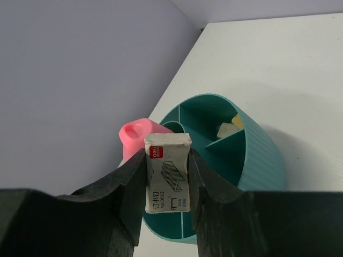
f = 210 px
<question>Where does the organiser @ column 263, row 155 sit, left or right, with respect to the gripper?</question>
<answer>right</answer>
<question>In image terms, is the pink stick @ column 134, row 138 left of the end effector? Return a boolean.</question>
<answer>true</answer>
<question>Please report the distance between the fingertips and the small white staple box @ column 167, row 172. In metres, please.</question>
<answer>0.019</answer>
